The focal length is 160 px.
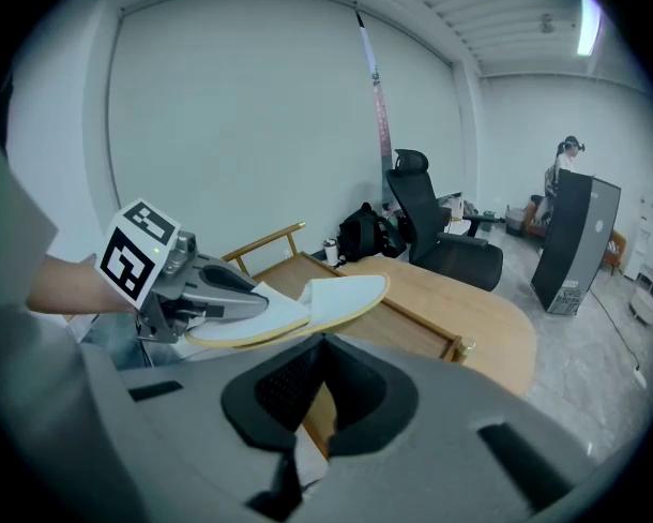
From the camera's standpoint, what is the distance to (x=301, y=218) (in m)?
1.016

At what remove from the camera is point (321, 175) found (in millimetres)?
972

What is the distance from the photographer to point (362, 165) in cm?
108.7

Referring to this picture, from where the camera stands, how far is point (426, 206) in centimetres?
98.6

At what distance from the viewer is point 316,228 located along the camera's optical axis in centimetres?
109.6

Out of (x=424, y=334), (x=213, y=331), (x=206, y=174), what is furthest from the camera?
(x=206, y=174)

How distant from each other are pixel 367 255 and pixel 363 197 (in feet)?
1.649

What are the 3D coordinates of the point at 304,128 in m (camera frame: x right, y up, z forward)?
(-0.132, 0.803, 0.799)

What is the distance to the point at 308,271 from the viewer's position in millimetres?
612

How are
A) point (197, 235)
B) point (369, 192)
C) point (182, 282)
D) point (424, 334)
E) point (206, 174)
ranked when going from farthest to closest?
1. point (369, 192)
2. point (197, 235)
3. point (206, 174)
4. point (424, 334)
5. point (182, 282)

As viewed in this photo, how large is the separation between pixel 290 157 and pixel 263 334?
3.197 ft

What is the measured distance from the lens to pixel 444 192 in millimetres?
1657

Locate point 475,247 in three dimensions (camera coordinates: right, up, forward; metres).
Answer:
(0.647, 0.056, 0.555)

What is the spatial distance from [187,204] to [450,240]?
4.340ft

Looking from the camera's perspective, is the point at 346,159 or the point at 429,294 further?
the point at 346,159

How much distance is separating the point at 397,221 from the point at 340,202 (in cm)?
47.3

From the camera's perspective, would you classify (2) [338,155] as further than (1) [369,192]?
No

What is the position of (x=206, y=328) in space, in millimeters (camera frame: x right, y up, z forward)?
(-147, -84, 164)

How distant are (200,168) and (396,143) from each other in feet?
4.657

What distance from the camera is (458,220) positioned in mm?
1578

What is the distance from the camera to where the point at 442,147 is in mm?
1391

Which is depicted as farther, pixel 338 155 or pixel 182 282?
pixel 338 155

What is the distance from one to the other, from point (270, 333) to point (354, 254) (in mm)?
912
